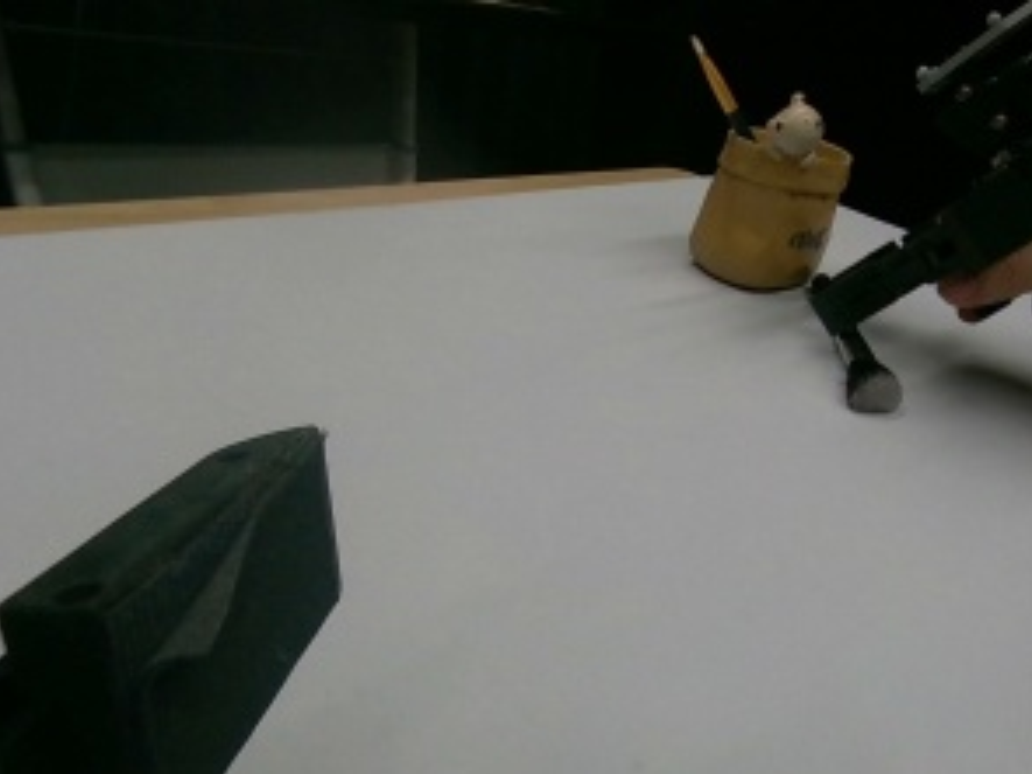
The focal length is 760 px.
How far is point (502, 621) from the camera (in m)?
0.198
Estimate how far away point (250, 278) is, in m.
0.348
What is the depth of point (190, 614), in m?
0.064
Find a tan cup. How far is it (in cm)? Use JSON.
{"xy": [760, 232], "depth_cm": 42.6}
